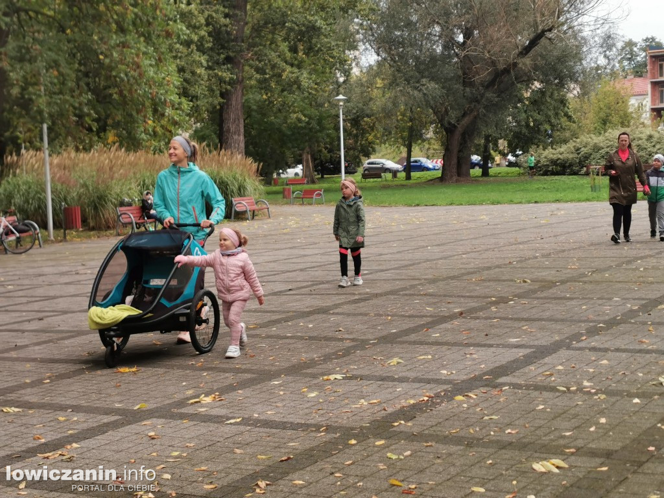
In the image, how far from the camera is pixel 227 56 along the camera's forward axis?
41125 millimetres

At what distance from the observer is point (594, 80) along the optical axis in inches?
1882

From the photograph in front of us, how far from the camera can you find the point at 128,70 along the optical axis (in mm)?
20375

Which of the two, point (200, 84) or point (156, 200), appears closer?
point (156, 200)

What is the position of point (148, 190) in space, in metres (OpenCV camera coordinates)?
(-5.03, -1.61, 26.77)

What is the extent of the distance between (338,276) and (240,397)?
690 cm

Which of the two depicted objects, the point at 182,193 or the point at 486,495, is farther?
the point at 182,193

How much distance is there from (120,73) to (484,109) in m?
30.3

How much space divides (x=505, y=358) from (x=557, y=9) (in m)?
37.5

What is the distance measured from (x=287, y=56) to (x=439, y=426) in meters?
37.5

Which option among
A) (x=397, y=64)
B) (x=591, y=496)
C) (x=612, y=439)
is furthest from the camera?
(x=397, y=64)

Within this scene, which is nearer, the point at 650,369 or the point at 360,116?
the point at 650,369

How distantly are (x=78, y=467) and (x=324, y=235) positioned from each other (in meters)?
16.4

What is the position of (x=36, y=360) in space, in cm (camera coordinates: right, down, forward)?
(-252, 96, 833)

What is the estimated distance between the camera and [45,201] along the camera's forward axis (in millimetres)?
25172

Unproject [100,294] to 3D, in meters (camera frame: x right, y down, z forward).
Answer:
(-1.95, 0.39, 8.22)

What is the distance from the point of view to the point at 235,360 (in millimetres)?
7996

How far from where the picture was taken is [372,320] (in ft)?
31.4

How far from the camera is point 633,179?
16.1 metres

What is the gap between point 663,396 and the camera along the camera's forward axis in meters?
6.06

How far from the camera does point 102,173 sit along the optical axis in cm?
2639

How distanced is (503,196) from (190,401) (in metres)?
30.5

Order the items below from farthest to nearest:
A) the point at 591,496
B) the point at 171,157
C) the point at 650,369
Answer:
the point at 171,157
the point at 650,369
the point at 591,496
